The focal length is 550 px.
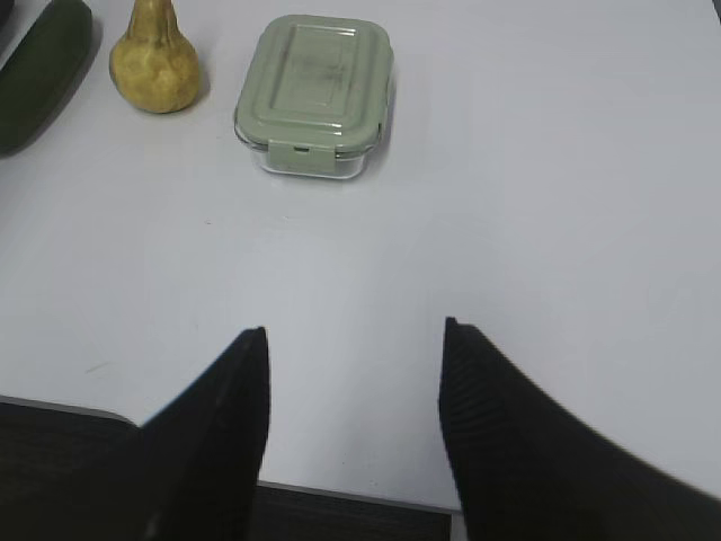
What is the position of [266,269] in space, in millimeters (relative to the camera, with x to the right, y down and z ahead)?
(-68, 14, 386)

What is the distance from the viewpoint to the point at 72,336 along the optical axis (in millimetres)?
353

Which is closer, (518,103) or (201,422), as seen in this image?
(201,422)

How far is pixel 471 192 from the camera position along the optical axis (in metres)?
0.43

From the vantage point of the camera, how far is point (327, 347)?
1.169 ft

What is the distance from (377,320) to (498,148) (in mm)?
189

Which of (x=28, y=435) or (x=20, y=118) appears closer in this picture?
(x=28, y=435)

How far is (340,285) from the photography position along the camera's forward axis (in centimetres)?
38.1

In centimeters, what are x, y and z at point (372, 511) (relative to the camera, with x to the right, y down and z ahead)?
(0.5, 14.4, 30.6)

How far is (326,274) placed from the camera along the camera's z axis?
1.266 feet

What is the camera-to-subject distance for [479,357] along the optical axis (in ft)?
0.33

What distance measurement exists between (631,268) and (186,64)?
369 millimetres

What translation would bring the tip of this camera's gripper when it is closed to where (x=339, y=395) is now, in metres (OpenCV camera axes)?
(-0.013, 0.064, 0.218)

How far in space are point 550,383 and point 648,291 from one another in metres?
0.10

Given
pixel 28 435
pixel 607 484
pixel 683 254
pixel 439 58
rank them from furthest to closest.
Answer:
1. pixel 439 58
2. pixel 683 254
3. pixel 28 435
4. pixel 607 484

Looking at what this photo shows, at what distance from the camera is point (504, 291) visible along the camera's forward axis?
1.260 ft

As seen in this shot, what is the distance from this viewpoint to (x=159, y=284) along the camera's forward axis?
376mm

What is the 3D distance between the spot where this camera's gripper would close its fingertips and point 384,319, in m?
0.25

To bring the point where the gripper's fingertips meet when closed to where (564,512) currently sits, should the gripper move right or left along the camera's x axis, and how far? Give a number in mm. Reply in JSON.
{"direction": "right", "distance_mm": 23}

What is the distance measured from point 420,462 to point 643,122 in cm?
35.2

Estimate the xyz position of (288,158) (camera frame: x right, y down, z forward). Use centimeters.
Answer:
(-5.2, -6.4, 38.8)

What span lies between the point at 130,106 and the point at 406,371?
1.049ft

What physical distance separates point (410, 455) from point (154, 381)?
0.16 m

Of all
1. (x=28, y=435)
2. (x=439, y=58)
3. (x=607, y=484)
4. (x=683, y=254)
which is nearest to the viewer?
(x=607, y=484)

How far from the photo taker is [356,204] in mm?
421

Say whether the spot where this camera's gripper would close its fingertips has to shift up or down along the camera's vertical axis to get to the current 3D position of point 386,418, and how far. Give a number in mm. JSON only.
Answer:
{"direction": "down", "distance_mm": 76}

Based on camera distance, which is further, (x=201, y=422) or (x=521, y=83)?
(x=521, y=83)
